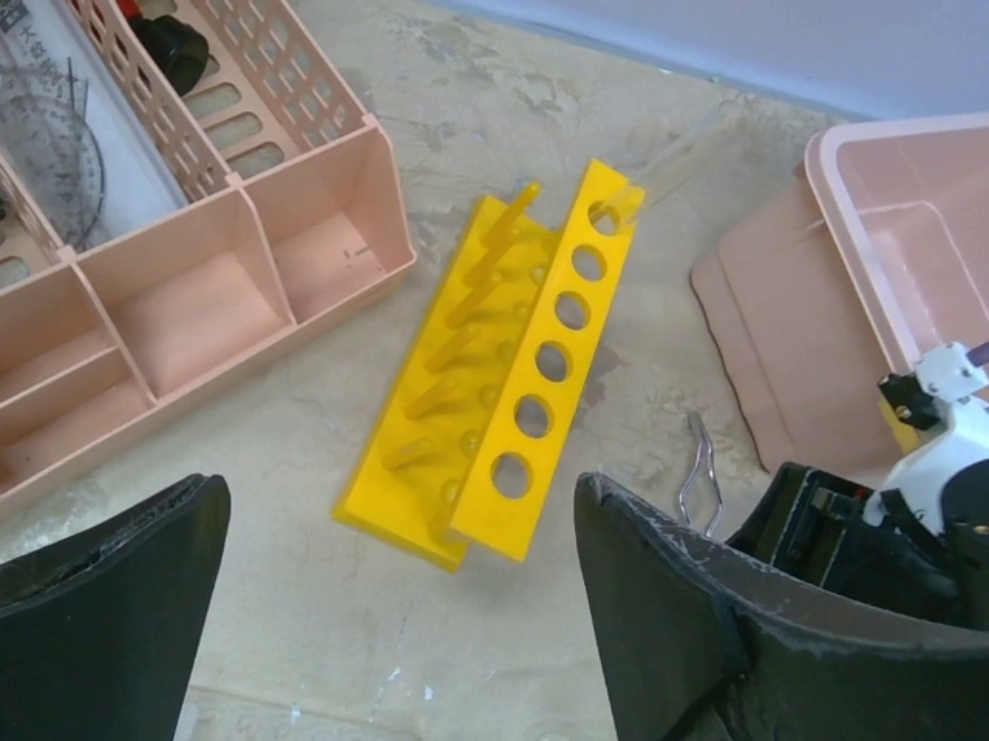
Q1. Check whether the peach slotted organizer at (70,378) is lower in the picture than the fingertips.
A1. no

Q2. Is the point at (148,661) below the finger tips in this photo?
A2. yes

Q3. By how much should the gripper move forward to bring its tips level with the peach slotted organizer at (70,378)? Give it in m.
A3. 0.115 meters

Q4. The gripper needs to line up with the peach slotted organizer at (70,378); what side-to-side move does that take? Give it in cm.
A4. left by 15.3 centimeters

